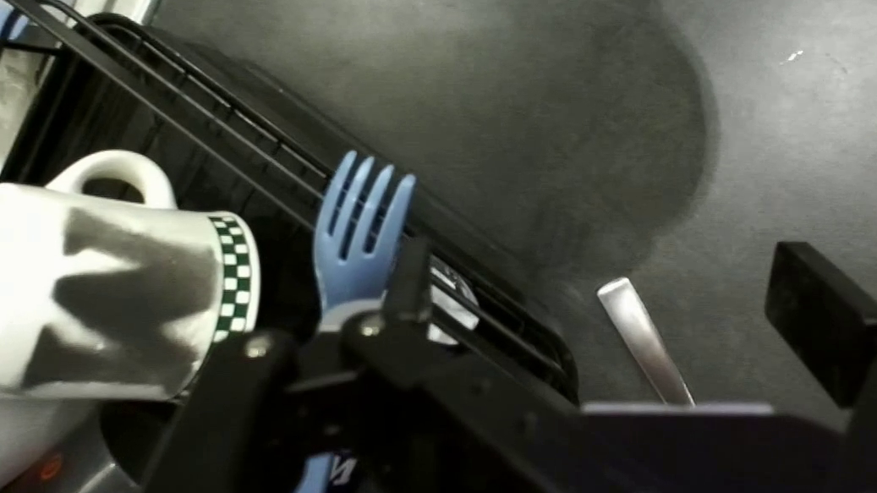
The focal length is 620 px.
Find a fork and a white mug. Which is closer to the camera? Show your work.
Fork: at (349, 276), depth ≈ 19.7 cm
White mug: at (105, 284), depth ≈ 21.7 cm
Compare the depths: 19.7 < 21.7
Closer to the camera: fork
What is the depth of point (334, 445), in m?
0.12
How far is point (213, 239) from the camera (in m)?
0.26
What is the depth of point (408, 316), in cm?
12.0
